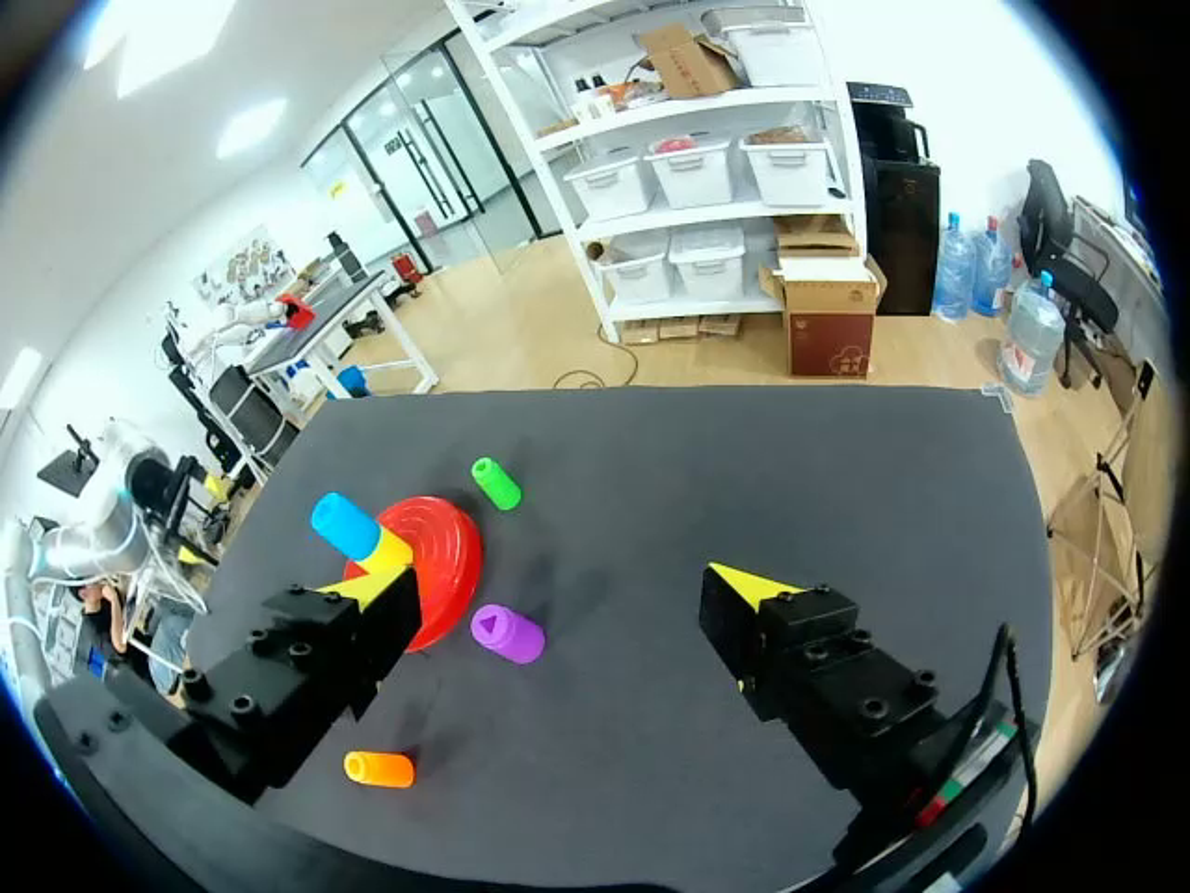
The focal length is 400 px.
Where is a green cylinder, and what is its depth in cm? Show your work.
Position in the image: (497, 480)
Endpoints: (476, 460), (516, 506)
Size in the image = sqrt((516 - 476)^2 + (506 - 460)^2) = 61 px
Physical size ≈ 5.9 cm
Depth = focal length * physical size / size in the image = 400 * 5.9 / 61 = 38.7 cm
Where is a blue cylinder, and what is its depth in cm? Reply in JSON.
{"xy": [344, 523], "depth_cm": 29.6}
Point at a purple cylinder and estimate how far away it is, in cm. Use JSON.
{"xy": [504, 635], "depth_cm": 23.8}
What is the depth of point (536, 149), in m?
1.192
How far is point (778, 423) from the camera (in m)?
0.330
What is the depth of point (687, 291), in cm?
155.0
